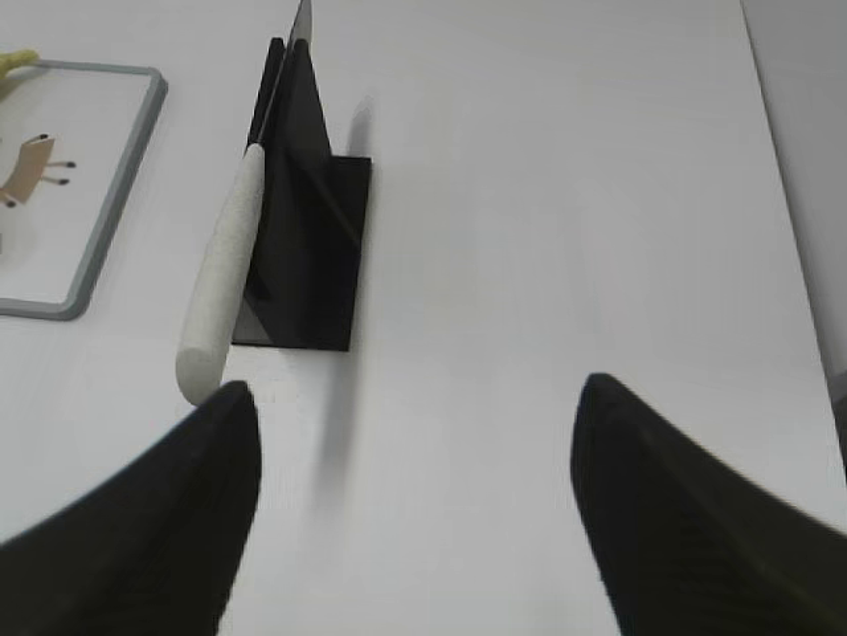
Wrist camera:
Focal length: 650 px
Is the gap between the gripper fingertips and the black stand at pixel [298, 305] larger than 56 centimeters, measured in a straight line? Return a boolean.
false
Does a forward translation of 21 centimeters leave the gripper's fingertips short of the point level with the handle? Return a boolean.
false
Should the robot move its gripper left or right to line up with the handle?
left
